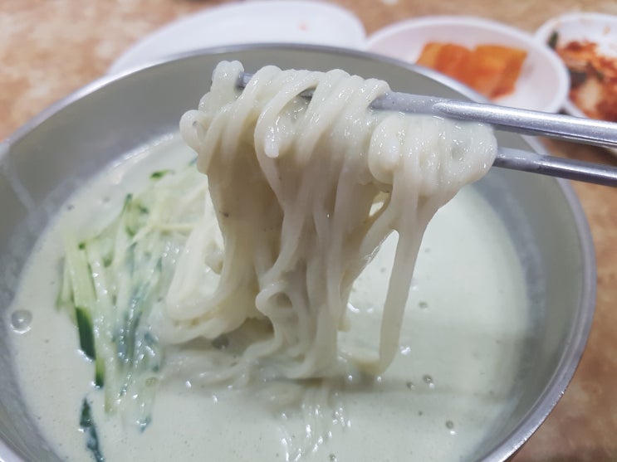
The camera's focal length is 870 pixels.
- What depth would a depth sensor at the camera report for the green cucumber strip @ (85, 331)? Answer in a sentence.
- The distance from the camera to the green cucumber strip @ (85, 331) is 291 mm.
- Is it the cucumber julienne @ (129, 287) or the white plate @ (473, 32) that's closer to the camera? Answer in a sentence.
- Out of the cucumber julienne @ (129, 287) and the white plate @ (473, 32), closest to the camera is the cucumber julienne.
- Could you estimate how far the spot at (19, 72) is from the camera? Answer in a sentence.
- In this image, the depth of the spot at (19, 72) is roughly 425 mm.
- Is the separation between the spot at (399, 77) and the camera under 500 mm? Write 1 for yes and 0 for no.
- 1
